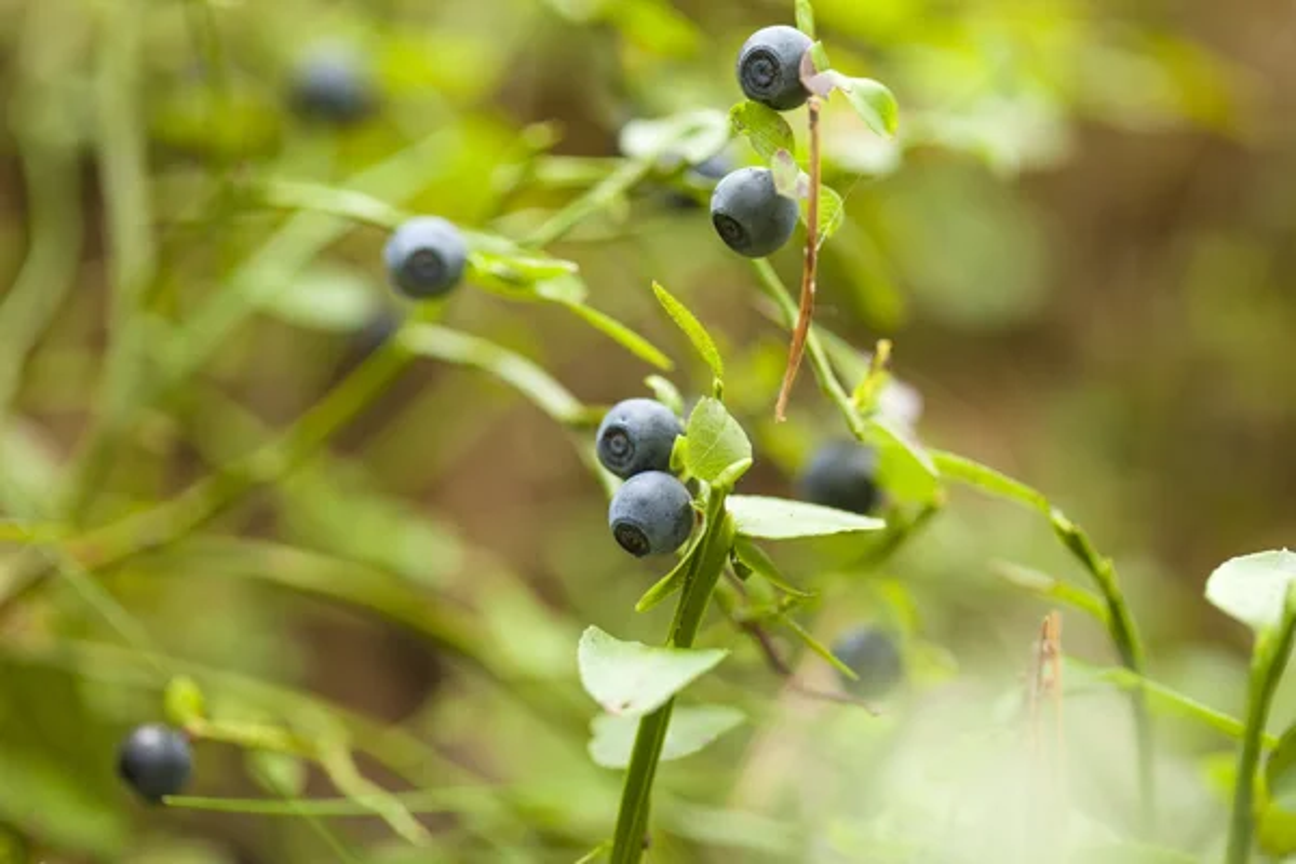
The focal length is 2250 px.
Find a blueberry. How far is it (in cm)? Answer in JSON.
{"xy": [752, 212], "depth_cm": 20.8}
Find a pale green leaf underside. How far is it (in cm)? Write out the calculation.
Pixel: (638, 672)
Opposite edges: (582, 672), (726, 655)
Apparent size = √((726 - 582)² + (672 - 655)²) = 145 px
Actual size ≈ 1.3 cm
Distance = focal length · actual size / apparent size = 2250 · 1.3 / 145 = 20.2 cm
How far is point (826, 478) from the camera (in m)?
0.264
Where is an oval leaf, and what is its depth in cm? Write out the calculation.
Pixel: (793, 519)
Opposite edges: (729, 510), (884, 525)
Apparent size = √((884 - 729)² + (525 - 510)²) = 156 px
Actual size ≈ 1.4 cm
Distance = focal length · actual size / apparent size = 2250 · 1.4 / 156 = 20.2 cm
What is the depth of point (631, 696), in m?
0.189
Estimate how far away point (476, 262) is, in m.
0.238
